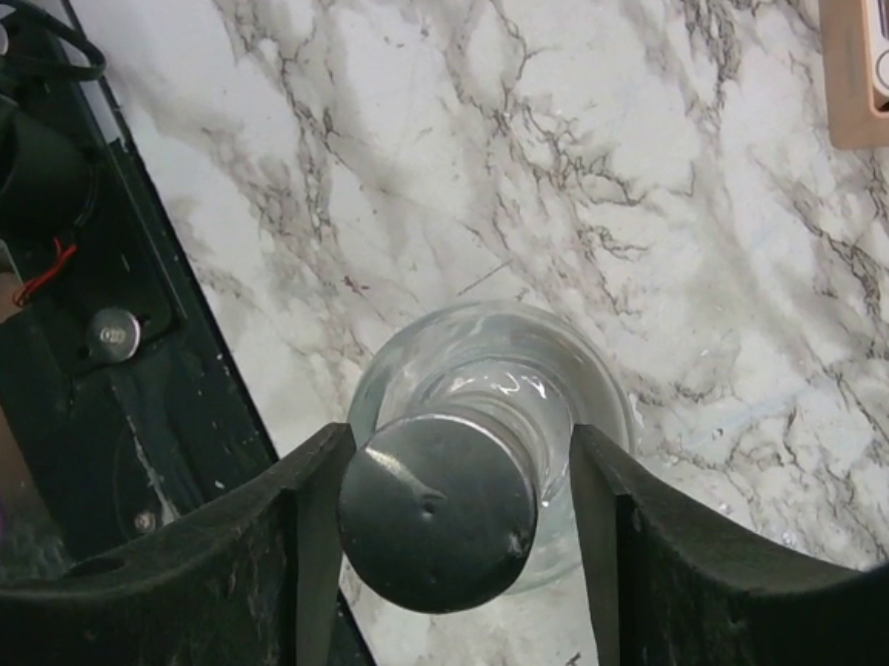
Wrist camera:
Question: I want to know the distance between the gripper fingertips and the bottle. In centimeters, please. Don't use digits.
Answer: four centimetres

